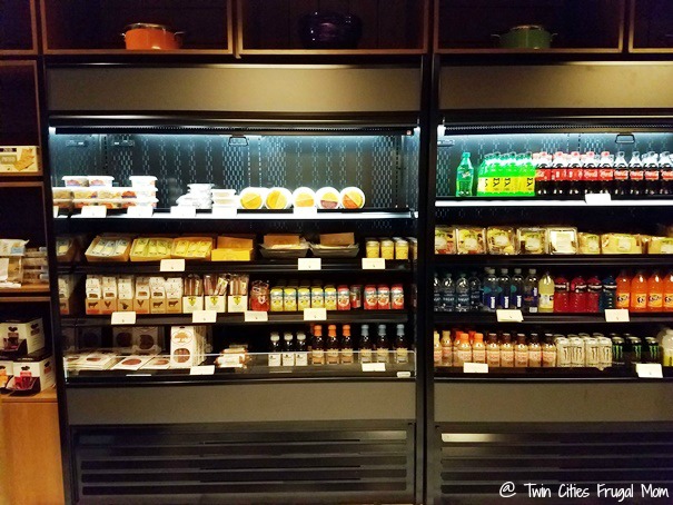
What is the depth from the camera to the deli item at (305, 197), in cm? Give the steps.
Opposite edges: (292, 197), (315, 197)
Real size across the line of sight ≈ 11.8 cm
Apparent size = 315 - 292 = 23 px
Focal length ≈ 510 px
Distance from the camera = focal length * real size / apparent size = 510 * 11.8 / 23 = 261.7 cm
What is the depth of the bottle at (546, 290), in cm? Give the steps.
Opposite edges: (546, 272), (546, 312)
Real size across the line of sight ≈ 21.3 cm
Apparent size = 312 - 272 = 40 px
Distance from the camera = focal length * real size / apparent size = 510 * 21.3 / 40 = 271.6 cm
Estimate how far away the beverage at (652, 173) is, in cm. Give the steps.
Opposite edges: (650, 151), (652, 195)
Real size across the line of sight ≈ 22.3 cm
Apparent size = sqrt((652 - 650)^2 + (195 - 151)^2) = 44 px
Distance from the camera = focal length * real size / apparent size = 510 * 22.3 / 44 = 258.5 cm
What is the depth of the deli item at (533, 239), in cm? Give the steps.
Opposite edges: (517, 240), (546, 240)
Real size across the line of sight ≈ 15.5 cm
Apparent size = 546 - 517 = 29 px
Distance from the camera = focal length * real size / apparent size = 510 * 15.5 / 29 = 272.6 cm
